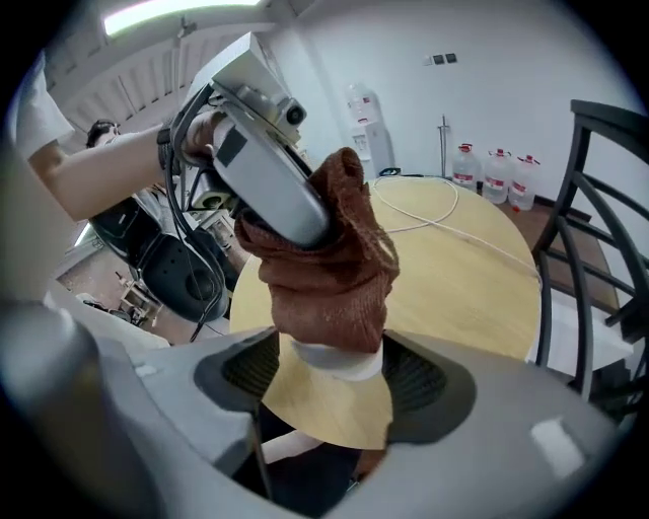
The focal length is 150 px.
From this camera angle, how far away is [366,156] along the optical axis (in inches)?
59.82

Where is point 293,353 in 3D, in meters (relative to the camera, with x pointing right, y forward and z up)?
(-0.044, 0.170, -0.123)

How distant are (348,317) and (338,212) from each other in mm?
69

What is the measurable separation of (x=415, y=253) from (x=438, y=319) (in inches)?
3.93

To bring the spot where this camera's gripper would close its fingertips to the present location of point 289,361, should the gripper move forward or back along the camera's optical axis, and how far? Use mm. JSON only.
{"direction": "forward", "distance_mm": 57}

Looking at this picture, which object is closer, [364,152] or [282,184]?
[282,184]

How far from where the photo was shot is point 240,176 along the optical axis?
0.252 ft

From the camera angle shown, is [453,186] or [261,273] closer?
[261,273]

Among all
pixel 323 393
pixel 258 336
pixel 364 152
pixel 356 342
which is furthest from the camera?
pixel 364 152

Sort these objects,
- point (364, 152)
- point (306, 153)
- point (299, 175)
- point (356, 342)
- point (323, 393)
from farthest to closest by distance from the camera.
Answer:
point (306, 153) → point (364, 152) → point (323, 393) → point (356, 342) → point (299, 175)

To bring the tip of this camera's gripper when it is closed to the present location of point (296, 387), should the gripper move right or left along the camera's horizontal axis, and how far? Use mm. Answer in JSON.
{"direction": "left", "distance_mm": 29}

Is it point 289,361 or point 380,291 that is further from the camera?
point 289,361

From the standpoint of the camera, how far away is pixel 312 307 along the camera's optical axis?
0.10m

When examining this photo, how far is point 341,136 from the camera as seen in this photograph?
158.5 cm

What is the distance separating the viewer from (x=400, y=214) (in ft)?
0.92

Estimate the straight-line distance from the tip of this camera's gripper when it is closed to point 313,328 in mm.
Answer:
5

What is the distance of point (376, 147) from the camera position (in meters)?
1.44

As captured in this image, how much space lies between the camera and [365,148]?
4.748ft

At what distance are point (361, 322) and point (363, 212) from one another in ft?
0.24

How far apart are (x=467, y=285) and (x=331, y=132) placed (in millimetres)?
2169

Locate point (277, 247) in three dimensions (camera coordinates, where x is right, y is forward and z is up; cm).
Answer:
(-3.4, 9.7, 0.5)

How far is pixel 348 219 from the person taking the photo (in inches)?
3.19

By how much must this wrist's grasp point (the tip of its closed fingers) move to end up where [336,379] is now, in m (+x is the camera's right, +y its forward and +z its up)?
(0.015, 0.027, -0.077)

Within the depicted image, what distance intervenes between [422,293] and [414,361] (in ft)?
0.48

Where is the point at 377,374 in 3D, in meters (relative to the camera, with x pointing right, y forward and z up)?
(0.048, 0.123, -0.117)

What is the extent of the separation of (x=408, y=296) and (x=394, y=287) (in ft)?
0.07

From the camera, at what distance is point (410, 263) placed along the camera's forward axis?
20.0 centimetres
